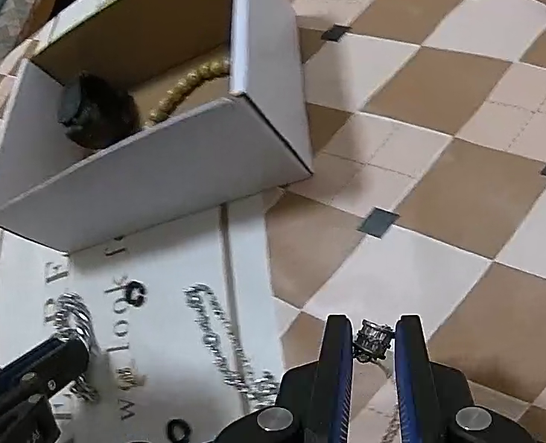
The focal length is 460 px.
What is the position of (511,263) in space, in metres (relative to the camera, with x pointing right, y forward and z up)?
(0.092, 0.161, -0.017)

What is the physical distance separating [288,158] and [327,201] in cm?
2.7

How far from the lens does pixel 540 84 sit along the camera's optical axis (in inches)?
7.01

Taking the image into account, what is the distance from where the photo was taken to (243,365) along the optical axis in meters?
0.20

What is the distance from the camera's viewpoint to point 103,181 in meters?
0.20

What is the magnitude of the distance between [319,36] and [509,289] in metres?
0.17

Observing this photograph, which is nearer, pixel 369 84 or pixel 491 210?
pixel 491 210

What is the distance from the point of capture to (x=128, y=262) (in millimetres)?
254

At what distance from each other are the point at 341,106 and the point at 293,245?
0.242 feet

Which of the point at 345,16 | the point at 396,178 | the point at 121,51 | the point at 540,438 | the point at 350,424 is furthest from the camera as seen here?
the point at 121,51

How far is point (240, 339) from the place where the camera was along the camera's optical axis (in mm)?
205

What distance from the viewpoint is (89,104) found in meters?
0.25

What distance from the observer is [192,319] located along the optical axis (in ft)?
0.72

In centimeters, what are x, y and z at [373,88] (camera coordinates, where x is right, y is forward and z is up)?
(4.9, 21.9, 6.6)

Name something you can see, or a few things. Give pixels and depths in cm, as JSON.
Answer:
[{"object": "white cardboard box", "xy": [153, 161], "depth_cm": 19.3}, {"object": "chequered brown-and-cream tablecloth", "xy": [451, 123], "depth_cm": 19.3}]

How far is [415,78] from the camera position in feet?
0.69

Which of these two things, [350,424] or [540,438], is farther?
[350,424]

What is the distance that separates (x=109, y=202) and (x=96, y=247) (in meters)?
0.06
